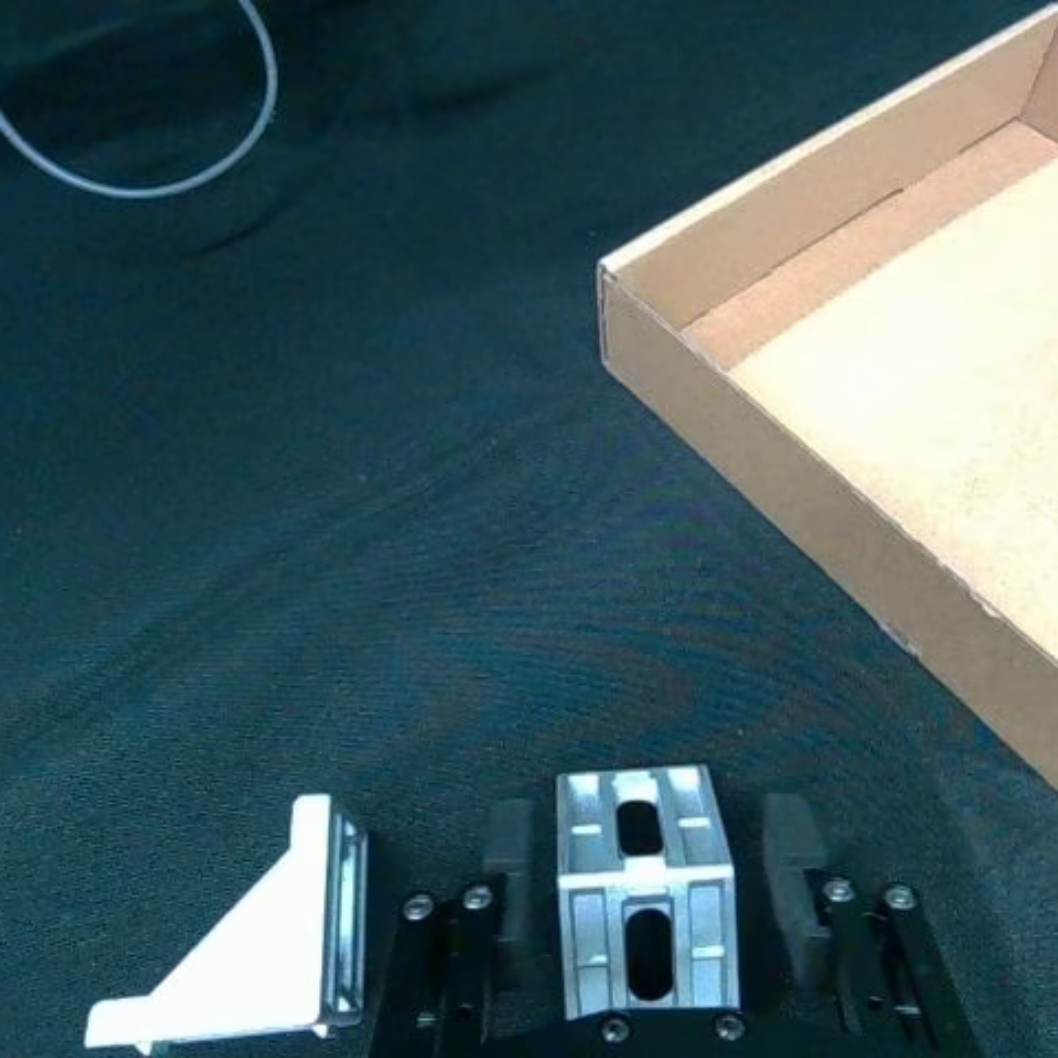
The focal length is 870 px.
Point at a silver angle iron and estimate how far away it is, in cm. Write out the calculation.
Pixel: (640, 880)
Opposite edges: (559, 897), (735, 885)
Apparent span = sqrt((735 - 559)^2 + (897 - 885)^2) = 176 px
Physical span ≈ 3.3 cm
Depth = focal length * physical span / apparent span = 870 * 3.3 / 176 = 16.3 cm
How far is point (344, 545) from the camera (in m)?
0.236
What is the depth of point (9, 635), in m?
0.224
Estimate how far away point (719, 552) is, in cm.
23.2
